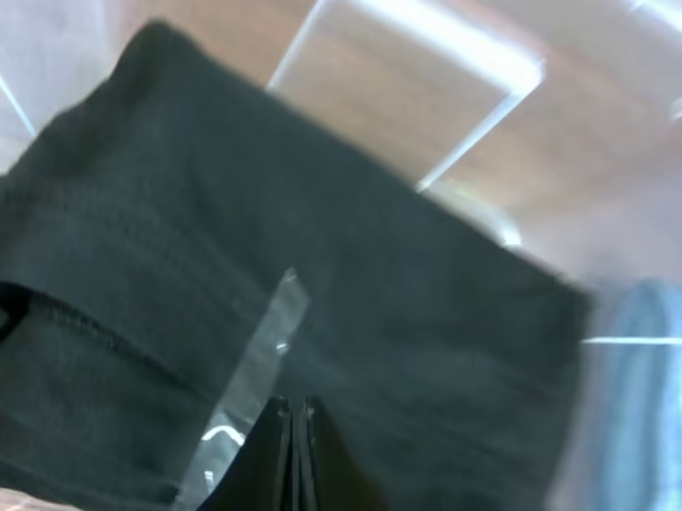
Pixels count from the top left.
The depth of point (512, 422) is 22.1 cm.
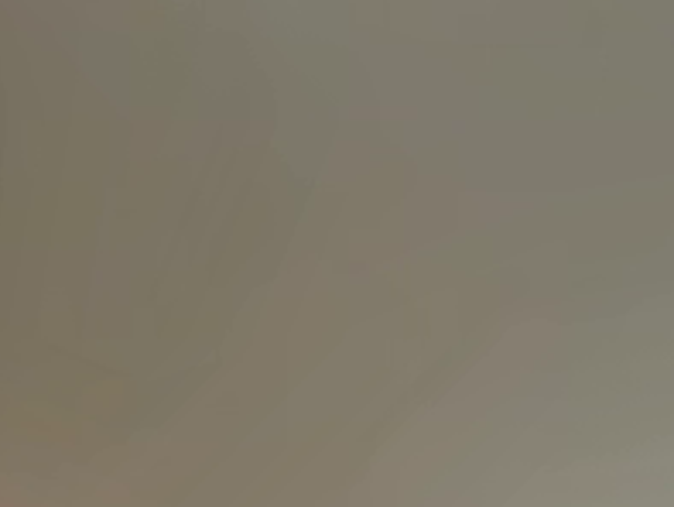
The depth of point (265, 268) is 84.9 cm.
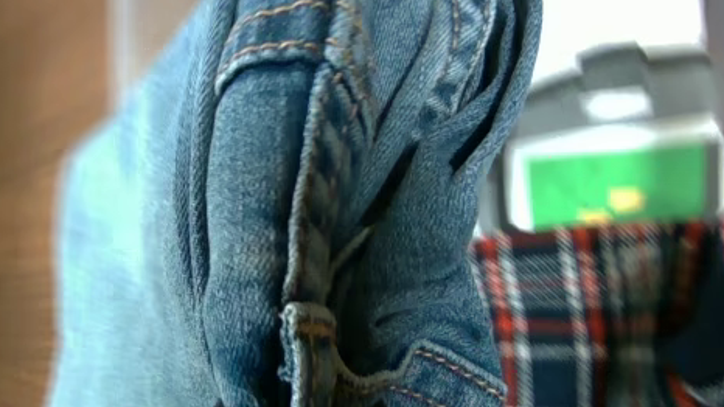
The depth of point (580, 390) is 21.2 cm.
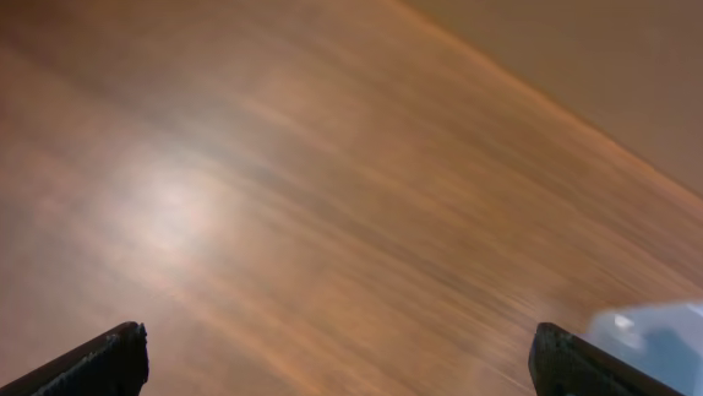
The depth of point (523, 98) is 43.5 cm.
